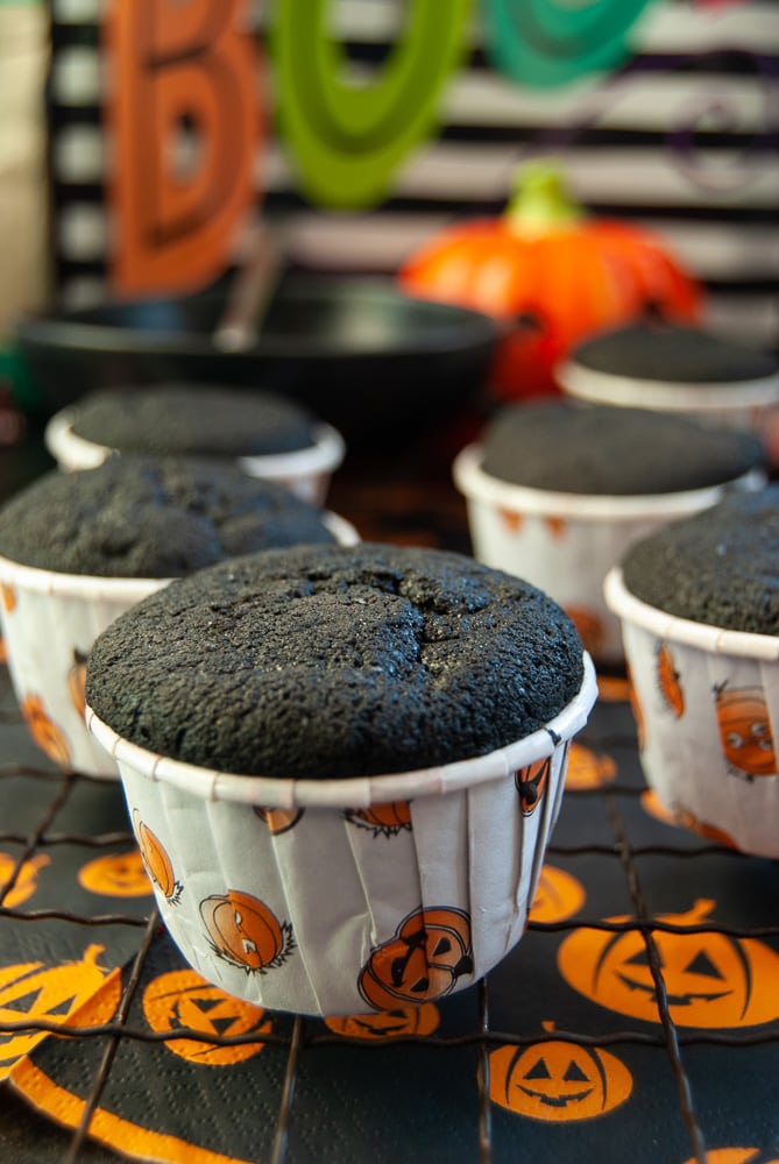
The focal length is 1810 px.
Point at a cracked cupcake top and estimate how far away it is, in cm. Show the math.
Position in the image: (335, 662)
Endpoints: (87, 676), (580, 652)
Apparent span = √((580 − 87)² + (676 − 652)²) = 494 px
True span ≈ 7.8 cm
Distance = focal length × true span ÷ apparent span = 1810 × 7.8 ÷ 494 = 28.6 cm
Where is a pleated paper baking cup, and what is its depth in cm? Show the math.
Position in the image: (348, 870)
Endpoints: (156, 887), (544, 849)
Apparent span = √((544 − 156)² + (887 − 849)²) = 390 px
True span ≈ 6.0 cm
Distance = focal length × true span ÷ apparent span = 1810 × 6.0 ÷ 390 = 27.8 cm
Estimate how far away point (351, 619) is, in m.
0.294
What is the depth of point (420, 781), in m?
0.267
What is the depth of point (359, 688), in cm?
27.4
